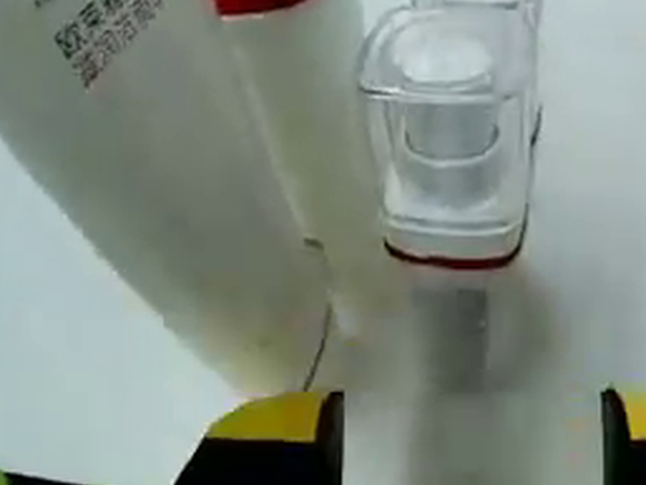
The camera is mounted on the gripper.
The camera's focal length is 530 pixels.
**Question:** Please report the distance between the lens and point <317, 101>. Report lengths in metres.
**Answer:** 0.123 metres

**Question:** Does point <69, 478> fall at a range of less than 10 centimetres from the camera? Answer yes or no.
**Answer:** no

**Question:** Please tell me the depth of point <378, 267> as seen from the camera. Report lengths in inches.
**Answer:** 7.1 inches

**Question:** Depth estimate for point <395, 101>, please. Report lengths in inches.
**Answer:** 3.1 inches

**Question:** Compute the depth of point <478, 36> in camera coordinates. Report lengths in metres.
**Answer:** 0.083 metres

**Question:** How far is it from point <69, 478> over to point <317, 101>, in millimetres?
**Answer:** 168 millimetres

